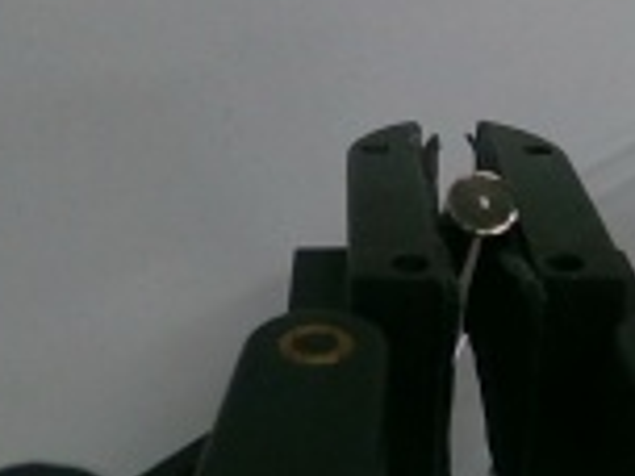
Query: What depth would a depth sensor at the camera report for the thin metal pin at 482,206, in millimeters? Leave out the unit.
Result: 89
Query: Tell me if pixel 43,81 is nearer to the camera than 180 millimetres.
Result: yes
Query: Say the depth of pixel 89,18. Use millimeters. Leave out the unit.
Result: 142
